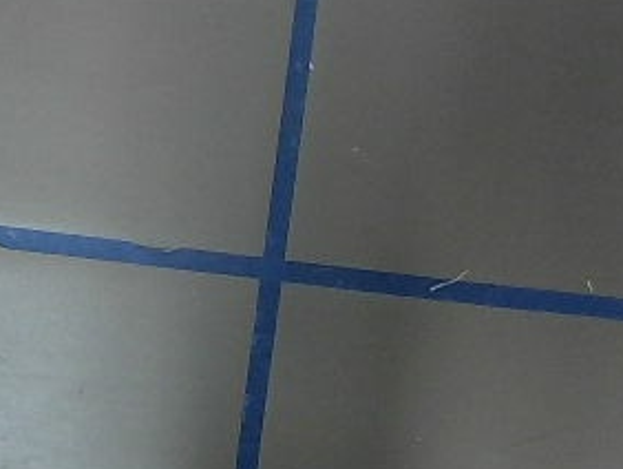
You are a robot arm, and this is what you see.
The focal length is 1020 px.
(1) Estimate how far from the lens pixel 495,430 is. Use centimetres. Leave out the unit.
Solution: 48.1
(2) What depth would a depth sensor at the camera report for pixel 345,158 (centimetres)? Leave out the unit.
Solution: 46.9
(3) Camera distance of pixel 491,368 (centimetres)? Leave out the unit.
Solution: 48.0
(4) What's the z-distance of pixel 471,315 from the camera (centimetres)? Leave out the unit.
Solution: 47.9
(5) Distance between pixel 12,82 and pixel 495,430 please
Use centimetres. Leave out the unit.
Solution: 27.0
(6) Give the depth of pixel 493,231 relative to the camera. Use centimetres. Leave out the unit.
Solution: 47.9
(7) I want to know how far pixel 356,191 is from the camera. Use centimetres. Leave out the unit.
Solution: 46.9
